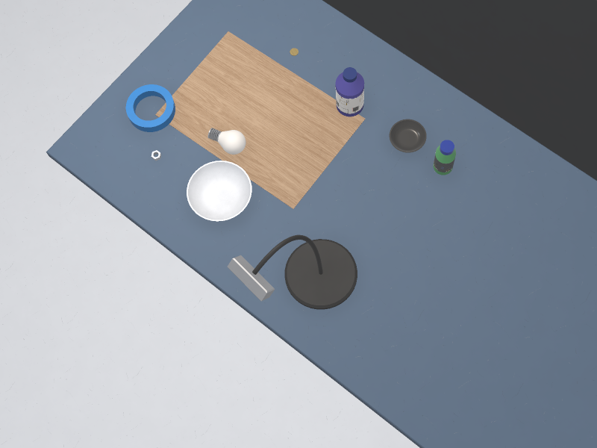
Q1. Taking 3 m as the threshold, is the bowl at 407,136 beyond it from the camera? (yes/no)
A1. No

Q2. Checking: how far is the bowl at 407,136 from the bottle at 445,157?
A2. 0.14 m

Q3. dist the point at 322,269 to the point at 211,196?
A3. 0.31 m

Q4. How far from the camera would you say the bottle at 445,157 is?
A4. 2.06 m

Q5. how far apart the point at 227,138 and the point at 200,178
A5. 0.11 m

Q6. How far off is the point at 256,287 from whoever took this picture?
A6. 1.70 m

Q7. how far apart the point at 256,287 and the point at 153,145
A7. 0.63 m

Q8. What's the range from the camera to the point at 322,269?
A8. 2.02 m

